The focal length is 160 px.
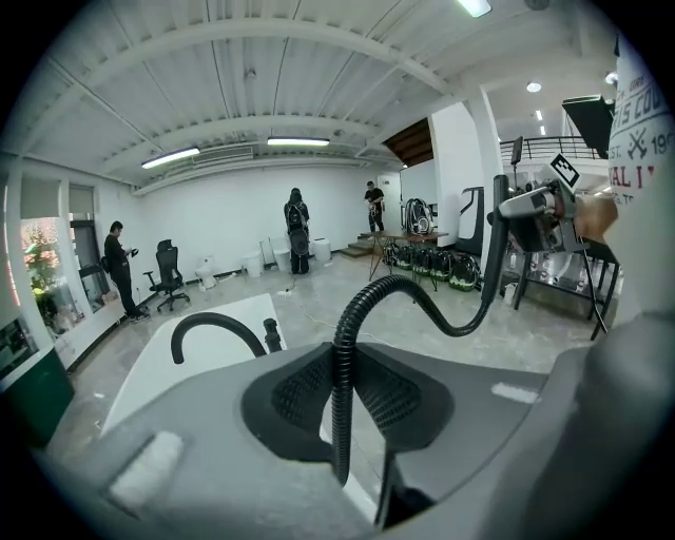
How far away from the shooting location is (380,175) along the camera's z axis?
4.669 m

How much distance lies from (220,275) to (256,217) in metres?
1.683

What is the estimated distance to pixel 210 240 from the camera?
3119mm

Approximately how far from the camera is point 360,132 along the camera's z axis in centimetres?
254.9

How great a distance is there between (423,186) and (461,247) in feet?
4.778

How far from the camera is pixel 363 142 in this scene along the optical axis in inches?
126.01

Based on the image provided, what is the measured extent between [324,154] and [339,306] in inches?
156.77

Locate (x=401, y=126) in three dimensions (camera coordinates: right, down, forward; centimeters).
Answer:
(112.0, -251.2, 221.9)

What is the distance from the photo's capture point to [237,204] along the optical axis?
3.254 metres

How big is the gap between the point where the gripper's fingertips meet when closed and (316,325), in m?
1.524

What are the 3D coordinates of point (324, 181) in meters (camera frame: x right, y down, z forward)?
(-0.406, -2.261, 4.030)

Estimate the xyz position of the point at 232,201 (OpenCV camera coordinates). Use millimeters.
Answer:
(-2505, -1479, 3186)

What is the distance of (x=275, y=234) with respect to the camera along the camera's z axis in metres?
3.806

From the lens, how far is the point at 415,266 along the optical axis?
2.480 meters

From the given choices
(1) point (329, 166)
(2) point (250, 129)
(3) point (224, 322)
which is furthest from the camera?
(1) point (329, 166)

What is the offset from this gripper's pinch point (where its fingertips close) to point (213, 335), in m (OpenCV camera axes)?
(-0.772, 0.380, 0.661)

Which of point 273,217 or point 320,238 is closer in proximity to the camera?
point 273,217

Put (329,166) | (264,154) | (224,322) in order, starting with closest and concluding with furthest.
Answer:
(224,322) < (264,154) < (329,166)

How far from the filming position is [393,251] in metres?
2.940

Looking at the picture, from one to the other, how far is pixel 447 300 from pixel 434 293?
20.2cm

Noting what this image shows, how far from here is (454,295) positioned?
5.469 feet

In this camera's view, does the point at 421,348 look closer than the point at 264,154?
Yes

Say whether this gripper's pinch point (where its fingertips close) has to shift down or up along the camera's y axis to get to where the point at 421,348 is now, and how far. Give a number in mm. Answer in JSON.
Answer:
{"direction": "down", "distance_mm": 592}

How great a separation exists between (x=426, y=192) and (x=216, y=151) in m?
4.221

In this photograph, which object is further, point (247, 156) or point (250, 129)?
point (247, 156)

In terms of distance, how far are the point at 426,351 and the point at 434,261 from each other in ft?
5.142

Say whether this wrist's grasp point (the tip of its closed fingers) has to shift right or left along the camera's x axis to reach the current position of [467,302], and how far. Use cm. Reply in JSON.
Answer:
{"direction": "right", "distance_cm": 145.1}
